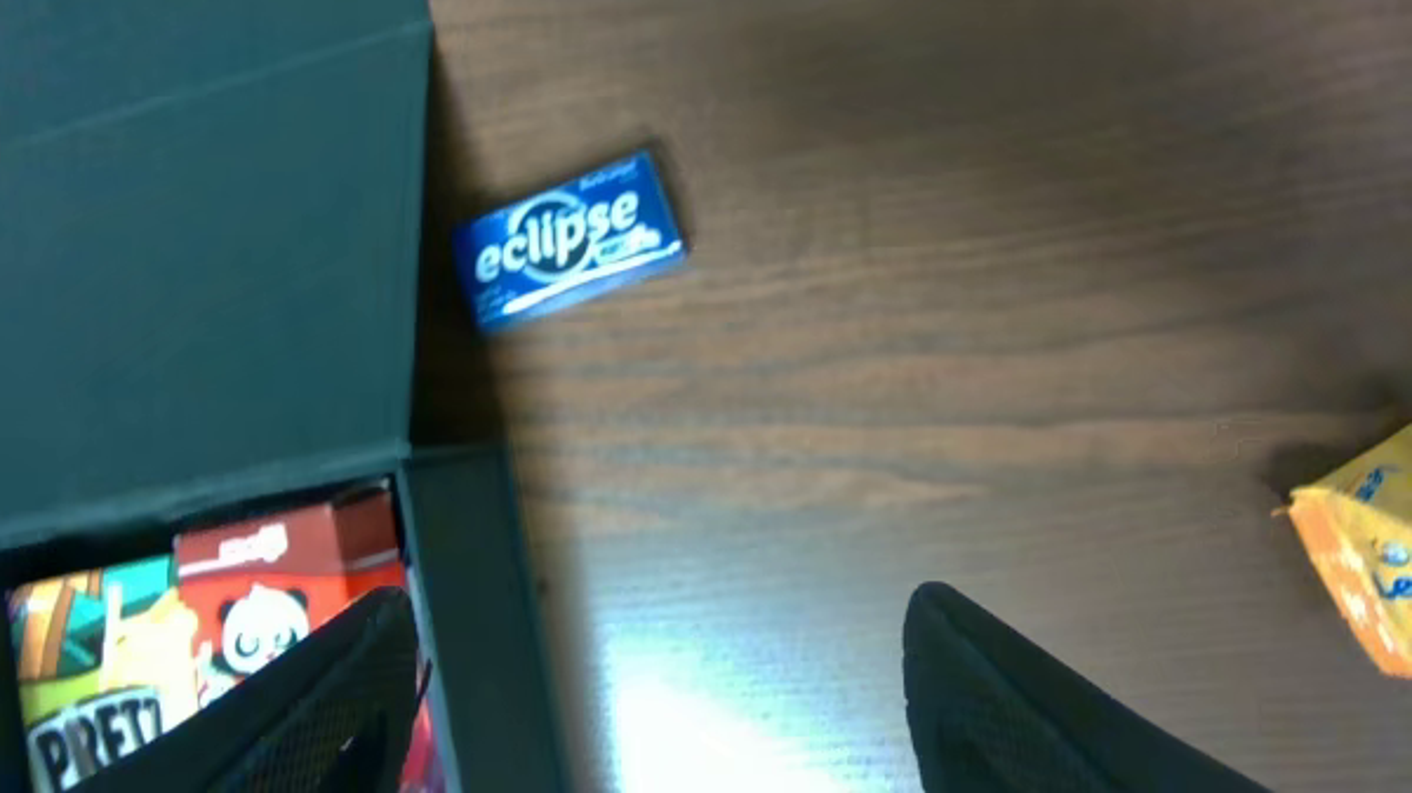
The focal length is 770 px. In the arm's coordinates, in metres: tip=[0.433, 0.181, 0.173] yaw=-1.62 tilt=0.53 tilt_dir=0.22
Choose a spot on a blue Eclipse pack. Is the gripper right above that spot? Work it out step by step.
Blue Eclipse pack: at (577, 241)
Spot straight below the gripper: (731, 505)
Error right in the picture ~ -0.052 m
Error up in the picture ~ 0.092 m
Picture right, in the arm's axes = (cos(yaw), sin(yaw)) = (cos(-1.62), sin(-1.62)) = (-0.049, -0.999)
Picture up, in the arm's axes = (-sin(yaw), cos(yaw)) = (0.999, -0.049)
Move = error right * picture right + error up * picture up = -0.052 * (-0.049, -0.999) + 0.092 * (0.999, -0.049) = (0.094, 0.047) m
Goal = tip + move = (0.433, 0.181) + (0.094, 0.047) = (0.527, 0.228) m
Distance to move = sqrt(0.094**2 + 0.047**2) = 0.105 m
Lined up (within 0.02 m)? 0.105 >= 0.02, so no
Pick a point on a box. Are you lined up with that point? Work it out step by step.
Box: at (158, 354)
Spot straight below the gripper: (731, 505)
Error right in the picture ~ -0.182 m
Error up in the picture ~ 0.049 m
Picture right, in the arm's axes = (cos(yaw), sin(yaw)) = (cos(-1.62), sin(-1.62)) = (-0.049, -0.999)
Picture up, in the arm's axes = (-sin(yaw), cos(yaw)) = (0.999, -0.049)
Move = error right * picture right + error up * picture up = -0.182 * (-0.049, -0.999) + 0.049 * (0.999, -0.049) = (0.058, 0.179) m
Goal = tip + move = (0.433, 0.181) + (0.058, 0.179) = (0.491, 0.360) m
Distance to move = sqrt(0.058**2 + 0.179**2) = 0.188 m
Lined up (within 0.02 m)? 0.188 >= 0.02, so no
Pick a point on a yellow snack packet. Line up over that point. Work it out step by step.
Yellow snack packet: at (1351, 509)
Spot straight below the gripper: (731, 505)
Error right in the picture ~ 0.186 m
Error up in the picture ~ 0.004 m
Picture right, in the arm's axes = (cos(yaw), sin(yaw)) = (cos(-1.62), sin(-1.62)) = (-0.049, -0.999)
Picture up, in the arm's axes = (-sin(yaw), cos(yaw)) = (0.999, -0.049)
Move = error right * picture right + error up * picture up = 0.186 * (-0.049, -0.999) + 0.004 * (0.999, -0.049) = (-0.005, -0.186) m
Goal = tip + move = (0.433, 0.181) + (-0.005, -0.186) = (0.428, -0.005) m
Distance to move = sqrt((-0.005)**2 + (-0.186)**2) = 0.186 m
Lined up before moving (within 0.02 m)? 0.186 >= 0.02, so no
